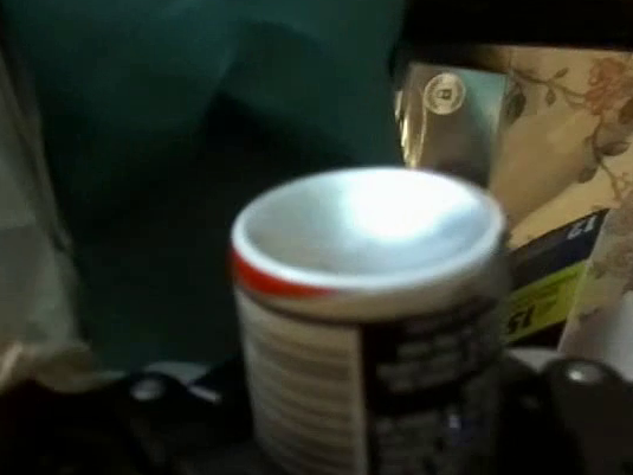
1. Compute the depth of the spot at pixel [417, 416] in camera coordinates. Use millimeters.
That's 107 mm.
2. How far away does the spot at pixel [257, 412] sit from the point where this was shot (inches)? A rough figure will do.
4 in or so.
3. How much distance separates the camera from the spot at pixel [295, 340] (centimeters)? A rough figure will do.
Roughly 10 cm.
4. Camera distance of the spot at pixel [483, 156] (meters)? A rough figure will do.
The depth is 0.33 m.
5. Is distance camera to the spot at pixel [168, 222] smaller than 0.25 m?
Yes
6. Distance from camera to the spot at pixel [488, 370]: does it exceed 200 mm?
No
